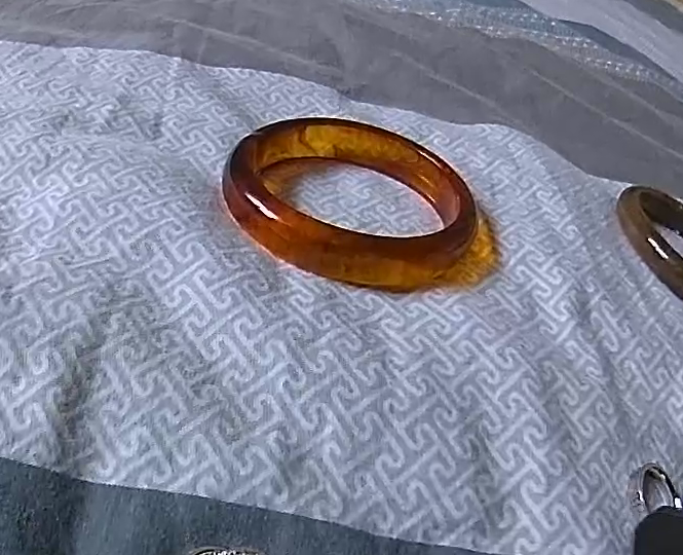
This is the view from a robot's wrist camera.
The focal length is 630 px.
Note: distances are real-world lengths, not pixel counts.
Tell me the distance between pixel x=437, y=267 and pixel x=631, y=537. about 8.5 cm
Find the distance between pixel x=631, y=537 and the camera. about 13.2 cm
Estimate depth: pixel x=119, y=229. about 15.6 cm
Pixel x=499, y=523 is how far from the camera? about 12.5 cm
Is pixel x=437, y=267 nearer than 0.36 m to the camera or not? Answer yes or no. yes
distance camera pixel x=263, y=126 about 20.0 cm
